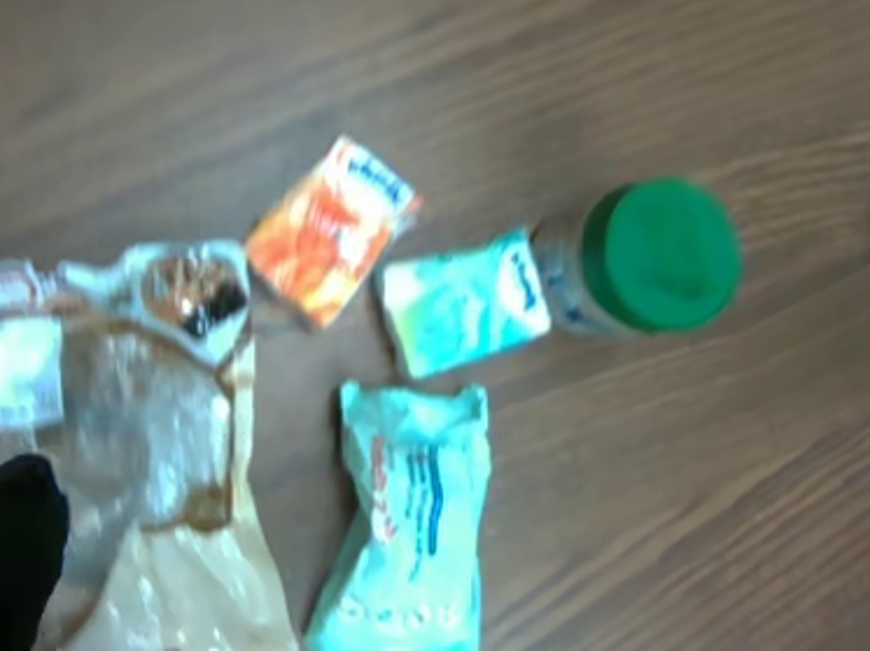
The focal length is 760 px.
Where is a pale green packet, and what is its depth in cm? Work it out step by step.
Position in the image: (462, 297)
Edges: (387, 325), (538, 284)
Apparent size = √((538 - 387)² + (325 - 284)²) = 156 px
True size ≈ 7.4 cm
Distance = focal length · true size / apparent size = 760 · 7.4 / 156 = 36.1 cm
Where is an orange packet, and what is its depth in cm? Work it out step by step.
Position in the image: (327, 229)
Edges: (278, 293), (384, 165)
Apparent size = √((384 - 278)² + (293 - 165)²) = 166 px
True size ≈ 7.4 cm
Distance = focal length · true size / apparent size = 760 · 7.4 / 166 = 33.9 cm
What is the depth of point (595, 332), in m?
0.359
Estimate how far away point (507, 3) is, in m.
0.409
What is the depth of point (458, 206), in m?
0.384
